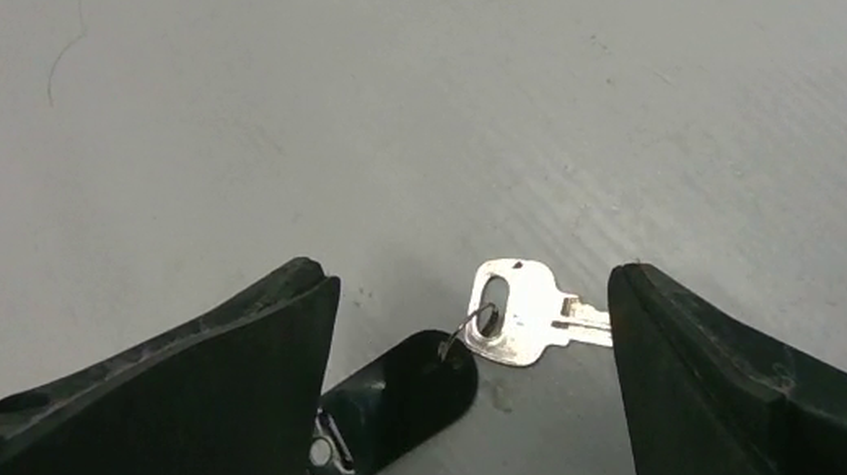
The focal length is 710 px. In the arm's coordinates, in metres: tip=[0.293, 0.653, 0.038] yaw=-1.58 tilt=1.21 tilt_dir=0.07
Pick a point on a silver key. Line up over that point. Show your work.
Silver key: pixel (543, 321)
Spot straight below the gripper: (485, 288)
Gap right in the picture ≈ 0.014 m
Gap up in the picture ≈ -0.008 m
Picture right, in the arm's axes = (cos(yaw), sin(yaw)) = (cos(-1.58), sin(-1.58)) = (-0.009, -1.000)
Picture up, in the arm's axes = (-sin(yaw), cos(yaw)) = (1.000, -0.009)
Move = gap right · picture right + gap up · picture up = 0.014 · (-0.009, -1.000) + (-0.008) · (1.000, -0.009) = (-0.008, -0.014) m
Target = tip + move = (0.293, 0.653) + (-0.008, -0.014) = (0.285, 0.639) m
Distance to move = √((-0.008)² + (-0.014)²) = 0.016 m
Lined up already (within 0.02 m)? 0.016 < 0.02, so yes
